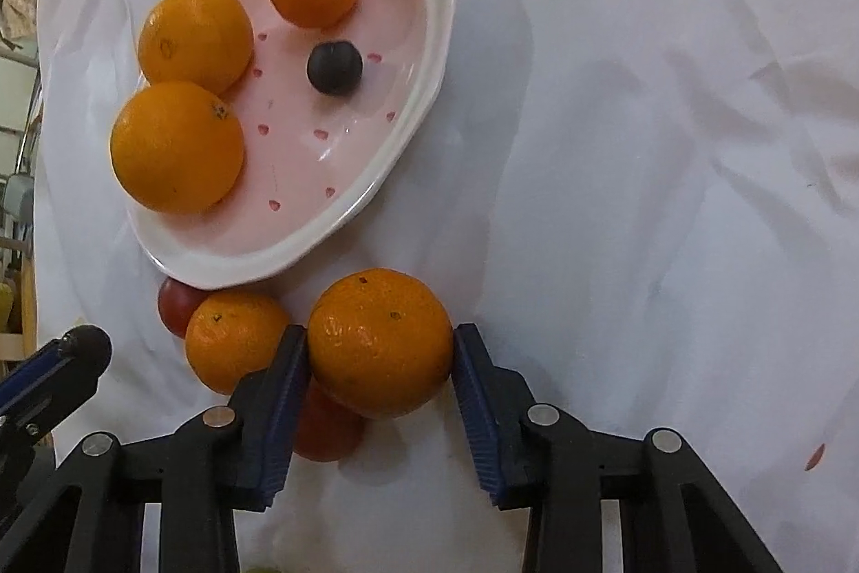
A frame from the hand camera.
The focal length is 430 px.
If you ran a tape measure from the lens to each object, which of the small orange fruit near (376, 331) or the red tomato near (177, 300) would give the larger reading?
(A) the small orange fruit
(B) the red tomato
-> (B) the red tomato
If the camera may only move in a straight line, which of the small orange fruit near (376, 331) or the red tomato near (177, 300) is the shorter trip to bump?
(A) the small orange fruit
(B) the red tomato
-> (A) the small orange fruit
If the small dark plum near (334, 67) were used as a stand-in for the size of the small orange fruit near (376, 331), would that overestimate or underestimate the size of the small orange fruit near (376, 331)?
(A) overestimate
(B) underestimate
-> (B) underestimate
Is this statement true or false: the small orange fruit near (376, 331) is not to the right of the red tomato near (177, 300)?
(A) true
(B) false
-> (B) false
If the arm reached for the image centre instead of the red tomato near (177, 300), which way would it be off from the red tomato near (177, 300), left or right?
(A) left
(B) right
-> (B) right
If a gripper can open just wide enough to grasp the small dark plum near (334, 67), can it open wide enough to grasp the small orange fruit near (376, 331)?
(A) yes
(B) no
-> (B) no
